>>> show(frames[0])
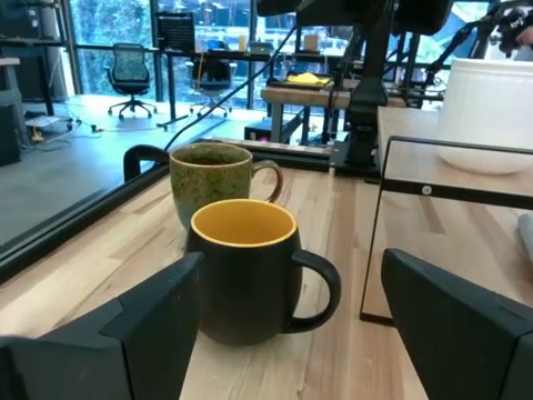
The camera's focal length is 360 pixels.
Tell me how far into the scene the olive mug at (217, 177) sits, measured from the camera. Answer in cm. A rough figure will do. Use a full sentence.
Seen from the camera, the olive mug at (217, 177) lies at a depth of 42 centimeters.
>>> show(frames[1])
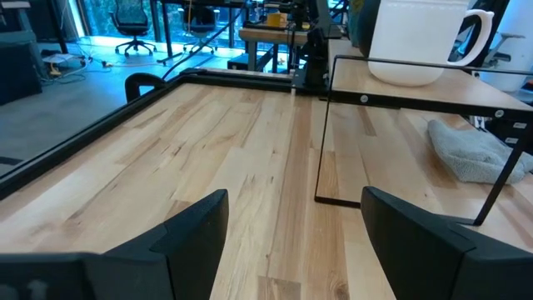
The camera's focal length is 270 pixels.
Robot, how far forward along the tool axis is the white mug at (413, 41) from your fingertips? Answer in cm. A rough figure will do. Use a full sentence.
Depth-wise, along the approach, the white mug at (413, 41) lies in front of the fingers by 21 centimeters.
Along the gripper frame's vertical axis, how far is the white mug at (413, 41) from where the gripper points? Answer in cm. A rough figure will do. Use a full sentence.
In the wrist camera image, the vertical offset of the white mug at (413, 41) from the gripper's pointing line is 7 centimeters up.
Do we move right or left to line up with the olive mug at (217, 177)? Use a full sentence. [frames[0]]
Compared with the jaws, the olive mug at (217, 177) is off to the left.
